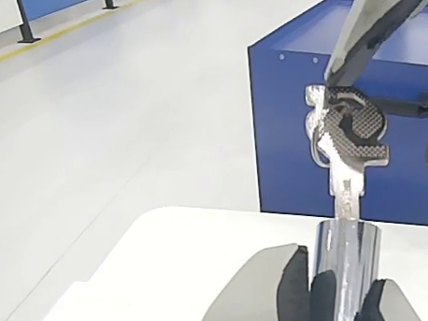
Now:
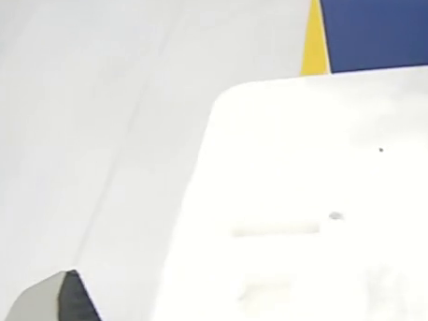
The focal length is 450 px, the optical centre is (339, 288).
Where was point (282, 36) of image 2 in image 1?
[248, 182]
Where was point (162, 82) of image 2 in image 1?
[125, 201]
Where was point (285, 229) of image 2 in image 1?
out of view
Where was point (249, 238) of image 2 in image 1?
out of view
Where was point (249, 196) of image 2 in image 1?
[131, 303]
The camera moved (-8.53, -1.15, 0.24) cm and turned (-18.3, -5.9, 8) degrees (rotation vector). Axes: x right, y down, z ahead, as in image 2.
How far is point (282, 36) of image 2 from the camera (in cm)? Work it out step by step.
In image 1: (248, 182)
Lens distortion: too large to triangulate
Estimated depth ≈ 175.3 cm
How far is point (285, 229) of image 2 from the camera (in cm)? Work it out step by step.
In image 1: out of view, so can't triangulate
Estimated depth ≈ 46.3 cm
